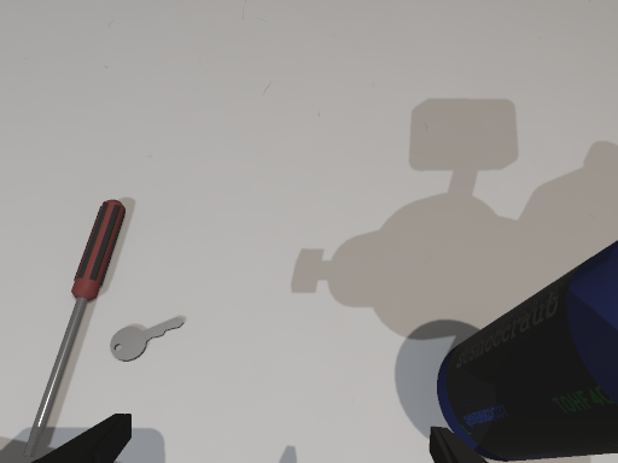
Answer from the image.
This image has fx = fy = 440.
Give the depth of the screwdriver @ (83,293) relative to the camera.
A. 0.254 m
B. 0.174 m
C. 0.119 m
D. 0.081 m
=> A. 0.254 m
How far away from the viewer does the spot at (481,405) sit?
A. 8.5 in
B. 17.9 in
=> A. 8.5 in
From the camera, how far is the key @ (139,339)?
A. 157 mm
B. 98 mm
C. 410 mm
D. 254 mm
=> D. 254 mm
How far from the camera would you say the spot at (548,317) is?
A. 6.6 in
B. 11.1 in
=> A. 6.6 in
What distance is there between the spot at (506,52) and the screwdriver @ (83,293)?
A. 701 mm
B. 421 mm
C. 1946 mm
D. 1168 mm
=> B. 421 mm
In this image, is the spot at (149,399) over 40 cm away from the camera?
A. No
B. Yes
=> A. No
